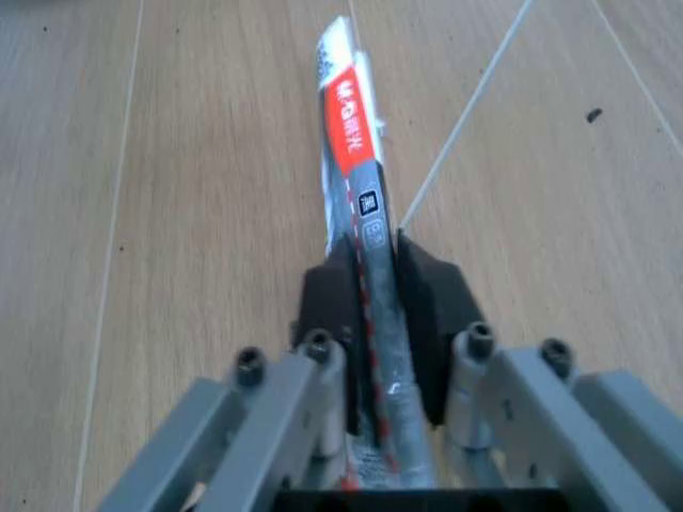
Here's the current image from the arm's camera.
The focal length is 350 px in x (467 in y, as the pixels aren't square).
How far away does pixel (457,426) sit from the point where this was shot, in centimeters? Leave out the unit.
9.4

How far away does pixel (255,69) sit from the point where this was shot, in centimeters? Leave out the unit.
21.9

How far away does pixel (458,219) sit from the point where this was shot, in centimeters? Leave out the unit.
17.7

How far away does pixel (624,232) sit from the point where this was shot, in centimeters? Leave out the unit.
16.9

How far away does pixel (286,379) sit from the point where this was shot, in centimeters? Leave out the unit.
7.7

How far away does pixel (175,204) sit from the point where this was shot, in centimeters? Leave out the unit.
19.0

